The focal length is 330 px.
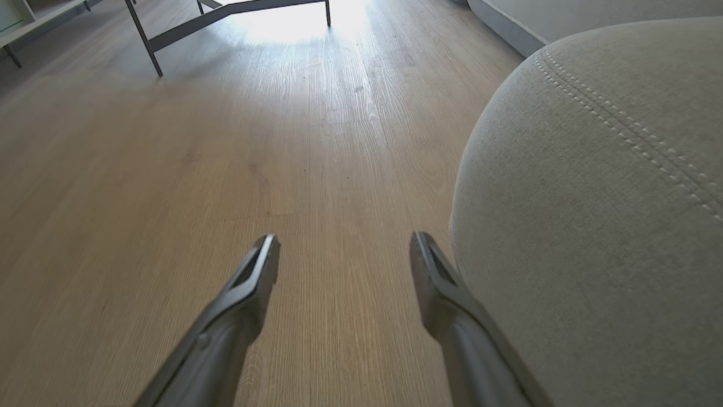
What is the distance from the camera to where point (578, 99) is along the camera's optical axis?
0.206m

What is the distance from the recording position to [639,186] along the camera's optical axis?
0.162 metres

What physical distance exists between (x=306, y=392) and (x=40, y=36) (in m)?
2.319

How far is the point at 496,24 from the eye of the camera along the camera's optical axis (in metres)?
1.041

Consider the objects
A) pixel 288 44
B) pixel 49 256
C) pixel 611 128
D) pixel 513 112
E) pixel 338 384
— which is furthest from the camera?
pixel 288 44

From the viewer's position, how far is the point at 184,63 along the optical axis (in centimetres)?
113.9

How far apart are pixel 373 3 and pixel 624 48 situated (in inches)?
59.50

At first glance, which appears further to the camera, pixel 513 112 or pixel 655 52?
pixel 513 112

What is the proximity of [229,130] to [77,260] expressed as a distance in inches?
16.71

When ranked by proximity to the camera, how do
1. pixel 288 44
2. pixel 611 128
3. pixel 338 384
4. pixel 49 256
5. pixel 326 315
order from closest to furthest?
pixel 611 128
pixel 338 384
pixel 326 315
pixel 49 256
pixel 288 44

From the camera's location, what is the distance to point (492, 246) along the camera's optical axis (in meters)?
0.281

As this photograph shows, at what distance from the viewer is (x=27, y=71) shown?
123.7 centimetres

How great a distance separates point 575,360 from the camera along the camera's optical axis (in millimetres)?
195

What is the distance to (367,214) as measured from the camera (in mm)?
592

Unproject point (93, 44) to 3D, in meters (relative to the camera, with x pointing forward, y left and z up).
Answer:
(1.398, 1.251, 0.745)

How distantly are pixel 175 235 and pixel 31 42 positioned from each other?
6.200 ft

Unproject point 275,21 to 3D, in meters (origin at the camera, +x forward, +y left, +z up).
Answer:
(1.394, 0.381, 0.807)

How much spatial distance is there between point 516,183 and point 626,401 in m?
0.137

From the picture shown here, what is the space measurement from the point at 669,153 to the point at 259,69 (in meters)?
1.108

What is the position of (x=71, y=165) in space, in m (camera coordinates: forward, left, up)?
(0.754, 0.719, 0.093)

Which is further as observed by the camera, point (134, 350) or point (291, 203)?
point (291, 203)

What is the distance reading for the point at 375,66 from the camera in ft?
3.332

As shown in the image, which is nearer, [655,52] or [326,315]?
[655,52]
